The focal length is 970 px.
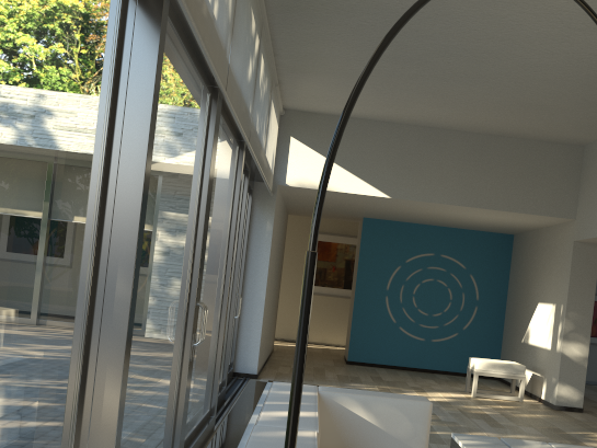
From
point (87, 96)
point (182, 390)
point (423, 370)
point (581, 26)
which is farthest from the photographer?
point (423, 370)

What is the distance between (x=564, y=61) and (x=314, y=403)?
448 cm

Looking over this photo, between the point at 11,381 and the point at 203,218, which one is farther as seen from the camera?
the point at 203,218

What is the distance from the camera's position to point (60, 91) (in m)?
2.71

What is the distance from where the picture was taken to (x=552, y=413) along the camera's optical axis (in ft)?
34.2

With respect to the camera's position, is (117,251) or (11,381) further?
(117,251)

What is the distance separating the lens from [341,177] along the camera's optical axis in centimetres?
1102

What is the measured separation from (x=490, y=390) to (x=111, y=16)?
31.6ft

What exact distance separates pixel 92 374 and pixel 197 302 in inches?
74.2

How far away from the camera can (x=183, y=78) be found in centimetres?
423

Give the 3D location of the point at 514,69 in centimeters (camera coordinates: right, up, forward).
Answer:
(176, 126, 789)

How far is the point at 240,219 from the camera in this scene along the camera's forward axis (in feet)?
29.4

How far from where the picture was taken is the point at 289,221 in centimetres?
1828

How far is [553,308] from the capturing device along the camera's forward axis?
11459 millimetres

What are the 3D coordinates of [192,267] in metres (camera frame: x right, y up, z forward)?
(-0.55, -0.23, 5.12)

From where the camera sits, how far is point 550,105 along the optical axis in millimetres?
9074

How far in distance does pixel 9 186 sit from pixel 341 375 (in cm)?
1039

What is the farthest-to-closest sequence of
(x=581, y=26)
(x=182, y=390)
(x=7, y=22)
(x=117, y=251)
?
(x=581, y=26)
(x=182, y=390)
(x=117, y=251)
(x=7, y=22)

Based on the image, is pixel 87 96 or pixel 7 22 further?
pixel 87 96

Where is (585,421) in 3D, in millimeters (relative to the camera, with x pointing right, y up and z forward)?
(3046, -2091, 10012)

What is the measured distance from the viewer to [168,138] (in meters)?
3.99

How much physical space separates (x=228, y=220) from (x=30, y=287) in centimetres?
434

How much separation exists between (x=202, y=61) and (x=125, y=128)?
137 centimetres
